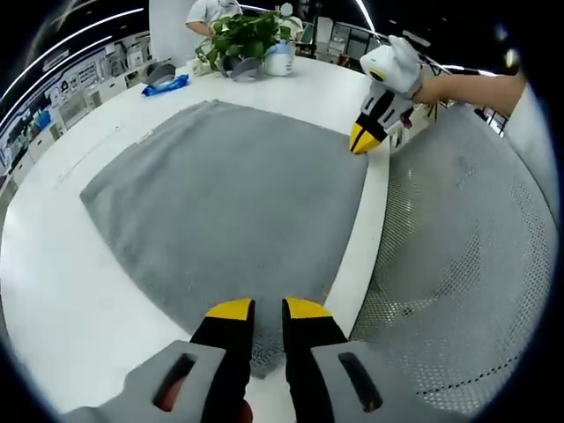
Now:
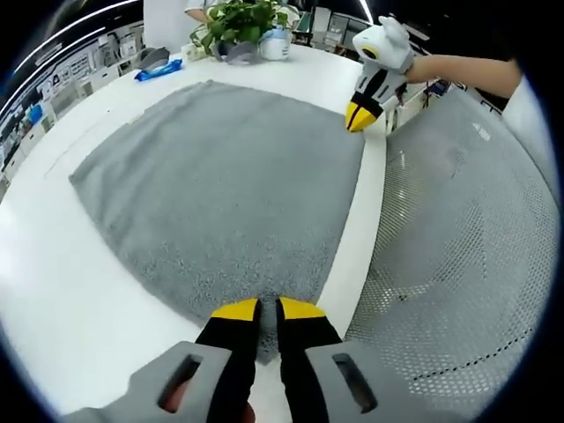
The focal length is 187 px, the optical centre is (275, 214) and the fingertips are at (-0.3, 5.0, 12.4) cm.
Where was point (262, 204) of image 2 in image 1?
[266, 228]
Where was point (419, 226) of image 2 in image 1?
[421, 241]
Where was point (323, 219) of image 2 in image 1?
[326, 240]
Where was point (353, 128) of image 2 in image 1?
[357, 150]
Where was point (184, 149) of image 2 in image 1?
[192, 173]
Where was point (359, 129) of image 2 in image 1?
[363, 151]
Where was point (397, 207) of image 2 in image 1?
[399, 224]
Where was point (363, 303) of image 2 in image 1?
[366, 314]
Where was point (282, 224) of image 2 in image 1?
[286, 246]
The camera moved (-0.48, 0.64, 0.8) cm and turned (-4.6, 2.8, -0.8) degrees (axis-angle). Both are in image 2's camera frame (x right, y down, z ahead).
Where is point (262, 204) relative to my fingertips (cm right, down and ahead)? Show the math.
Same point in image 1: (266, 228)
Lens distortion: small
With the camera's turn undone = (266, 228) rotated by (4.6, -2.8, 0.8) degrees = (257, 213)
Disparity in y = 213 - 204 = 9 px, too small to triangulate
Depth: about 16.5 cm
Right of the camera = (x - centre x) * depth / focal length = (262 - 275) * 16.5 / 187 = -1.1 cm
Down from the camera = (y - centre y) * depth / focal length = (204 - 214) * 16.5 / 187 = -0.9 cm
Offset = (right, down, depth) - fingertips = (-1.1, -0.9, 16.5) - (-0.3, 5.0, 12.4) = (-0.8, -5.9, 4.1) cm
Would the fingertips close on that exact spot? no
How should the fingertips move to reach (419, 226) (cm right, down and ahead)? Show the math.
Same point in image 1: (421, 241)
Lens distortion: noticeable, but triangulation still works here
With the camera's turn undone = (421, 241) rotated by (4.6, -2.8, 0.8) degrees = (405, 227)
Disparity in x = 405 - 419 = -14 px
Pixels from centre = 405 - 275 = 130 px
Depth = (focal length * move right - pixels from centre * move ahead) / disparity = (187 * (-0.48) - 130 * 0.8) / (-14) = (-89.76 - 104) / (-14) = -193.76 / (-14) = 13.8 cm
Right of the camera: about 13.6 cm
Down from the camera: about 1.1 cm
Offset = (right, down, depth) - fingertips = (13.6, 1.1, 13.8) - (-0.3, 5.0, 12.4) = (13.9, -3.9, 1.4) cm
Would the fingertips close on that exact spot? no
